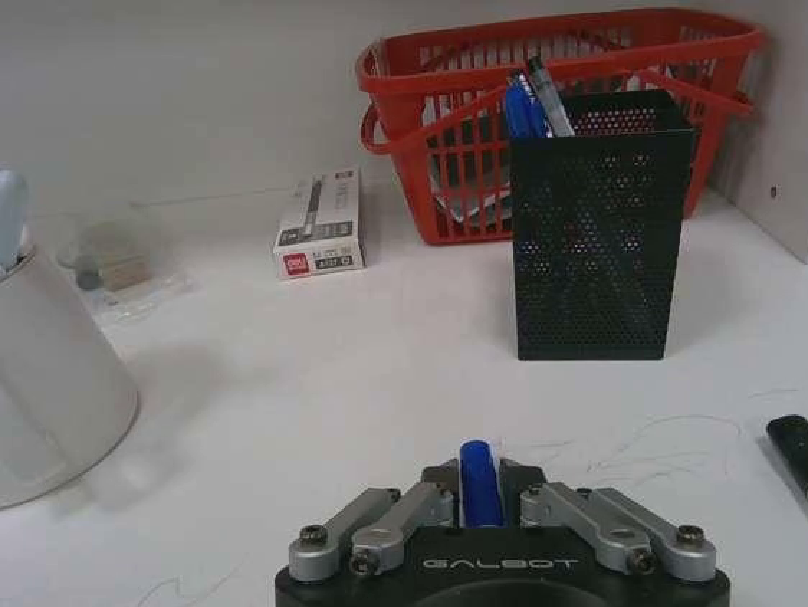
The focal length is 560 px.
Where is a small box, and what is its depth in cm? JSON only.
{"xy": [318, 240], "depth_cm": 36.8}
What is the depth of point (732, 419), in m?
0.239
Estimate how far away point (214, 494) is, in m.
0.231
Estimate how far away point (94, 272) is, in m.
0.384
